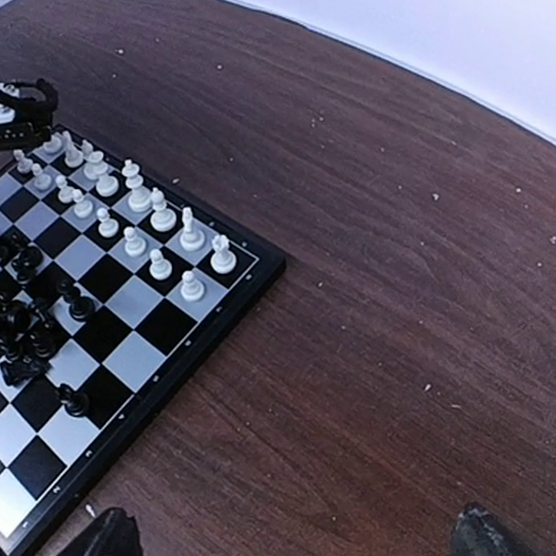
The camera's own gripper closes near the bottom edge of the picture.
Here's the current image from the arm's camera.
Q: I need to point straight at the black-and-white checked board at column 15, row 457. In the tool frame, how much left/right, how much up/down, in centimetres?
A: In the gripper frame, pointing the fingers straight at the black-and-white checked board at column 15, row 457 calls for a shift of 17.5 centimetres to the left and 12.6 centimetres down.
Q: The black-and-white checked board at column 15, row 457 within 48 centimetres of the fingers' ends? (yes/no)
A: Yes
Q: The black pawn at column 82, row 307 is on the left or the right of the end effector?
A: Relative to my fingers, the black pawn at column 82, row 307 is on my left.
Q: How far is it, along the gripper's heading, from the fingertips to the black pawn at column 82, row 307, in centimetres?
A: In the gripper's forward direction, the gap from the tips to the black pawn at column 82, row 307 measures 21.8 centimetres.
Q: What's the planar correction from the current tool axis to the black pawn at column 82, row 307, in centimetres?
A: The in-plane displacement from the gripper axis to the black pawn at column 82, row 307 amounts to 14.3 centimetres to the left and 6.1 centimetres down.
